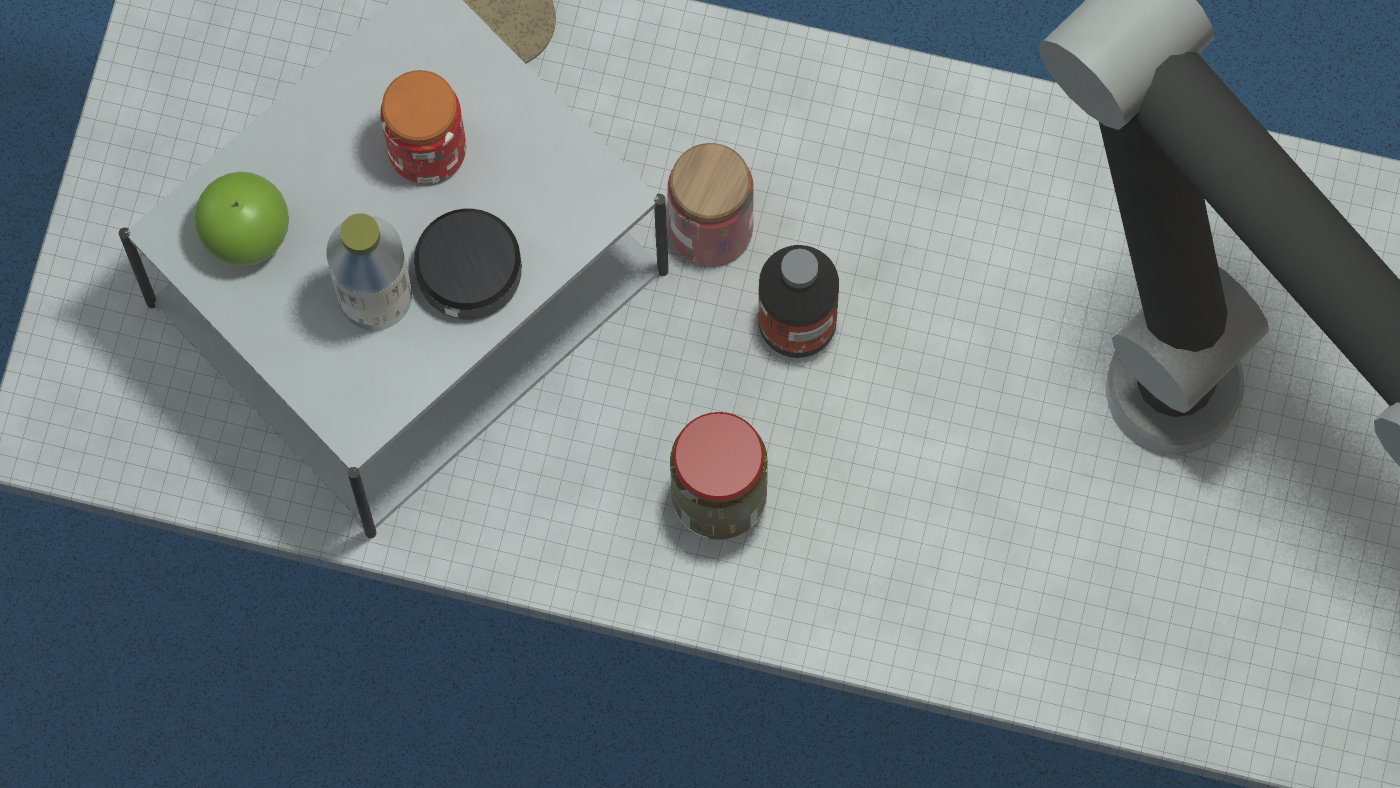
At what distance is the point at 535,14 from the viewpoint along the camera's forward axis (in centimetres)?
411.8

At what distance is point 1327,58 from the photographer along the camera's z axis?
4958 millimetres

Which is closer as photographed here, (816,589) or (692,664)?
(816,589)

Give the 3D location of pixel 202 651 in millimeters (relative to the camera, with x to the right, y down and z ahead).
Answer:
(-497, 257, 4790)

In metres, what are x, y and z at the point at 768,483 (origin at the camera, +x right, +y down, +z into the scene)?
(0.057, 0.075, 4.003)

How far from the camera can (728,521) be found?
3.931m

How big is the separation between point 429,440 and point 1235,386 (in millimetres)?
674

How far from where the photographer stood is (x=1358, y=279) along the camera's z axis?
3441mm

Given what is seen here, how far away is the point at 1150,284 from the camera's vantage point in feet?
12.256

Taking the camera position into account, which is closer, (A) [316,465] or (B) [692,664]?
(A) [316,465]

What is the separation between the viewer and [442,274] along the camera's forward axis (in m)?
3.820

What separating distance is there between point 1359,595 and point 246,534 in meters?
0.927

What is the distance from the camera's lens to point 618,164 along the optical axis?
3.882m

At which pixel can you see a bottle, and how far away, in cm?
(798, 301), 392.0 cm

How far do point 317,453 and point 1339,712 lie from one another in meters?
0.874

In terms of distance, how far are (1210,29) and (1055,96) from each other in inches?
25.67

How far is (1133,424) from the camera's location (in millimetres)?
3980
